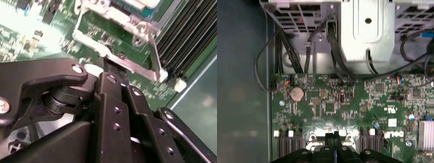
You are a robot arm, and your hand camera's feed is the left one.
Q1. I'd like to know the distance between the cpu cover at pixel (138, 28) and the spot at (206, 4).
A1. 5.7 cm

Q2. Depth to the cpu cover at pixel (138, 28), please.
A2. 19.0 cm

Q3. Estimate depth: the spot at (155, 139).
A3. 8.9 cm

